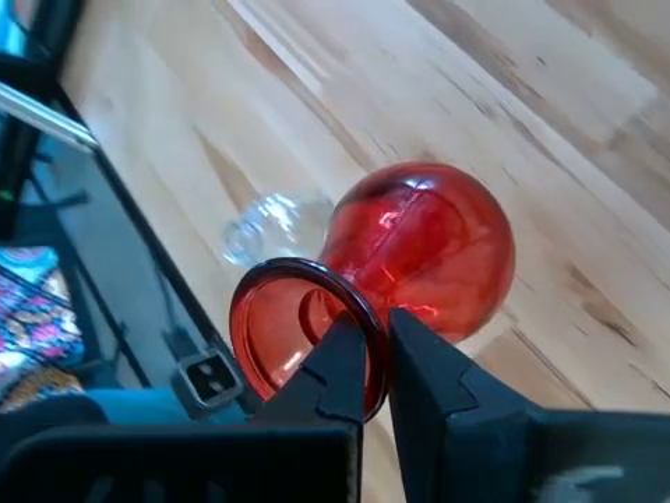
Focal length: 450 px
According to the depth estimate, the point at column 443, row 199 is 14.2 cm from the camera.
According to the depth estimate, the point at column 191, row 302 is 44.8 cm from the camera.
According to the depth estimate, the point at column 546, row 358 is 26.6 cm from the camera.
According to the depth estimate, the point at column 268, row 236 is 29.7 cm from the camera.
